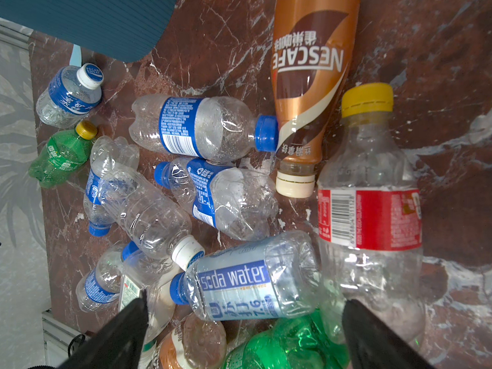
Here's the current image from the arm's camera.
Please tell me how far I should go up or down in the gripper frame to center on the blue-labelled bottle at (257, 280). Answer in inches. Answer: down 2
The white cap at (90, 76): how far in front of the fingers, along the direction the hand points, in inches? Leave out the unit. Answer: 12
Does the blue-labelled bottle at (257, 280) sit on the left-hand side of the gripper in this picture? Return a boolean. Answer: False
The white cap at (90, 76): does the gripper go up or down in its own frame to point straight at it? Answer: up
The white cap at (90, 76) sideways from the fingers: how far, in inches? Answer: left 9
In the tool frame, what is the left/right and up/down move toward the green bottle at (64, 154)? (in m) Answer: left 0.32, then down 0.04
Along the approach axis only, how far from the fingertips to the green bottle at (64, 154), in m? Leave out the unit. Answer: 0.31
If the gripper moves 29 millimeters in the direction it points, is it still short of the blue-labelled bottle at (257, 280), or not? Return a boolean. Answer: True
